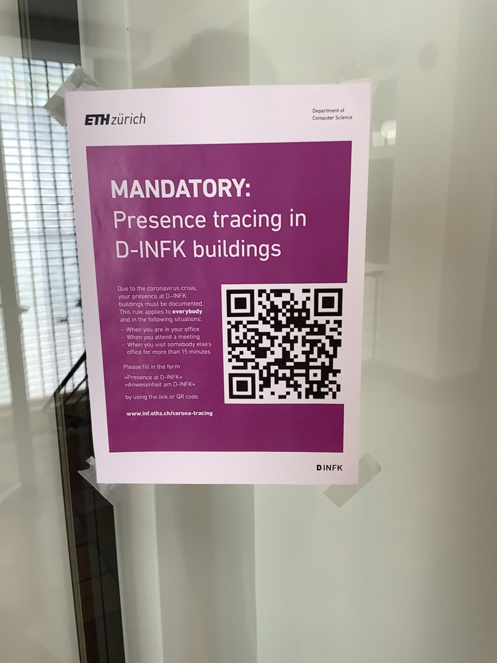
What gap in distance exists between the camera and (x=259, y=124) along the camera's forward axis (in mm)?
384

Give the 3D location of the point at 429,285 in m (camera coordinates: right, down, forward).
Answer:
(0.28, -0.06, 0.86)

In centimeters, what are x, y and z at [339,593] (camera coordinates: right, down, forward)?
(18, 52, 108)

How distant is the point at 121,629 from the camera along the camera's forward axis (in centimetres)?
103

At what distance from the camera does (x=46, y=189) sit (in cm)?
92

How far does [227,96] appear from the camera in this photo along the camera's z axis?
0.39m

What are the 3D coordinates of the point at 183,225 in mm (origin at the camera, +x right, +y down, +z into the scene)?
(-46, -71, 401)

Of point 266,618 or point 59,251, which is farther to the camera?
point 266,618

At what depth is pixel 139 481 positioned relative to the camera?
1.52 ft

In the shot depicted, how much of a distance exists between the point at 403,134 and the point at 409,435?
48cm

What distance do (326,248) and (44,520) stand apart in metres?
1.03

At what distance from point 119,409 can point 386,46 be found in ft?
2.30

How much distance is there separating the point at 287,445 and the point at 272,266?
0.14 metres

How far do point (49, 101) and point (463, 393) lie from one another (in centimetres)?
71

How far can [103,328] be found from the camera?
0.42 meters

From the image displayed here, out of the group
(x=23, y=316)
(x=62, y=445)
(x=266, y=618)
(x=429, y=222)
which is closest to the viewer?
(x=429, y=222)

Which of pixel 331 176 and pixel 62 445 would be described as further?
pixel 62 445

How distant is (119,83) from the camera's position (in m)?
0.80

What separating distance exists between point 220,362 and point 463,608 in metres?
0.77

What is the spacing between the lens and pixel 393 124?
0.85m

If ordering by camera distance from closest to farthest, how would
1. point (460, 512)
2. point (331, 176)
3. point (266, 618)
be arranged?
1. point (331, 176)
2. point (460, 512)
3. point (266, 618)

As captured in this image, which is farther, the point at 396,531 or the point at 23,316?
the point at 23,316

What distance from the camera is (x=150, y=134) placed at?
386 millimetres
